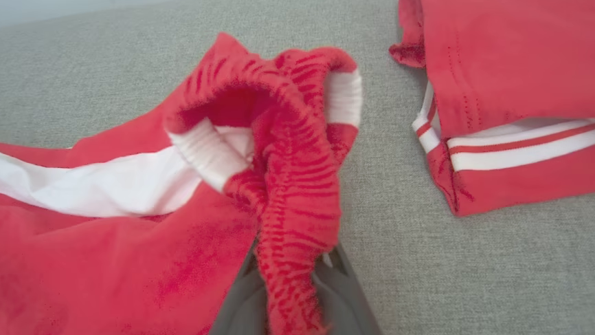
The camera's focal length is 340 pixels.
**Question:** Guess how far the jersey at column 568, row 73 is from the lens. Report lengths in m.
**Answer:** Roughly 0.162 m.

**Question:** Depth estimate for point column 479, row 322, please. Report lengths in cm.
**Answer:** Roughly 13.8 cm.

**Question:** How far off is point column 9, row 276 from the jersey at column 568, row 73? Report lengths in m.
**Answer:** Roughly 0.289 m.

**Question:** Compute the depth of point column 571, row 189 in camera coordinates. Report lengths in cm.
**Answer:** Roughly 16.1 cm.

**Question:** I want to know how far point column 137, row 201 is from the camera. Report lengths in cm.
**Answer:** Roughly 17.2 cm.

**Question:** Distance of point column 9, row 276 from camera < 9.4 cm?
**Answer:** Nope.

